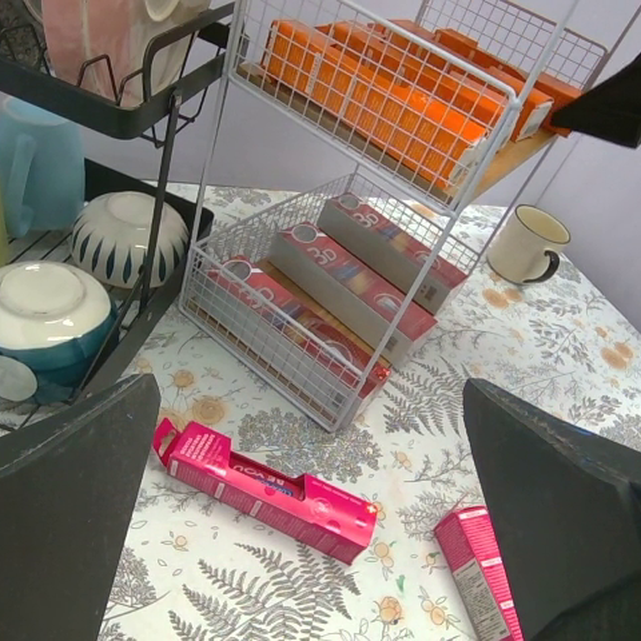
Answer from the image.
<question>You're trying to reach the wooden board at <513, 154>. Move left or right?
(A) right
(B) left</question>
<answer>A</answer>
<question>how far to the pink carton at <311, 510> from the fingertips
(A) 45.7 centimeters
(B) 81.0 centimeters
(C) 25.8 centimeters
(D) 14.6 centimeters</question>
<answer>C</answer>
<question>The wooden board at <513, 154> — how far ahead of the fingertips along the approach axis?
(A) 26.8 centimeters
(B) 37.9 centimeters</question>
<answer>A</answer>
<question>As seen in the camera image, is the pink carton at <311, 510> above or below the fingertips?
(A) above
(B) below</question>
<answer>B</answer>
